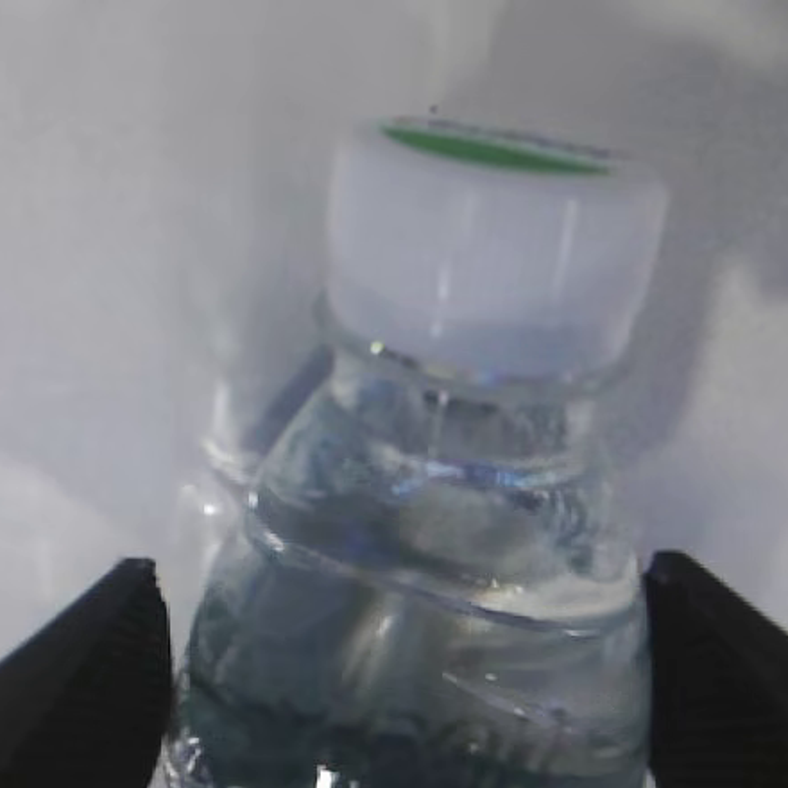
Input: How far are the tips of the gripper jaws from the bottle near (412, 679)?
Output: Approximately 2.6 cm
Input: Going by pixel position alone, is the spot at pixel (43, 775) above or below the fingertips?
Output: Below
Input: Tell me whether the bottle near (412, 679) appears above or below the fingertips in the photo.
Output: Below
